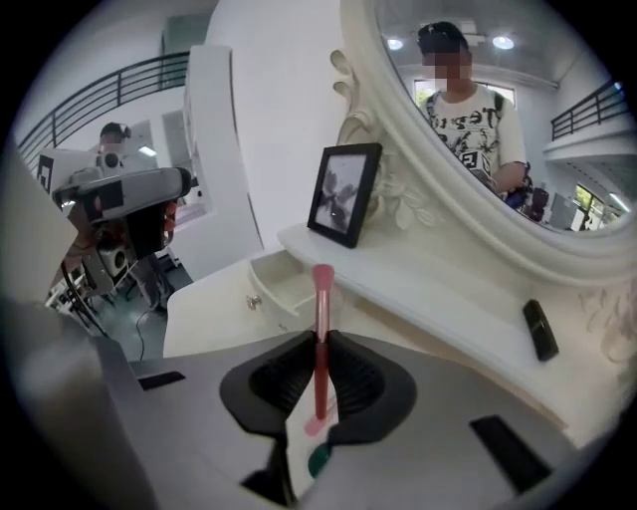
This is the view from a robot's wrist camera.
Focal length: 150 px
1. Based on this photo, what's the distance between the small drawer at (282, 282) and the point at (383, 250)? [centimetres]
About 20.4 centimetres
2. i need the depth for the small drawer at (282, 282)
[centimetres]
About 30.3 centimetres
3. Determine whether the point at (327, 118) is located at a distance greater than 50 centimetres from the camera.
No
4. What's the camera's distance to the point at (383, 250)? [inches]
About 8.8 inches
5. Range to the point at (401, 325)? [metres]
About 0.211 metres
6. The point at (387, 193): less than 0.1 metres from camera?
No
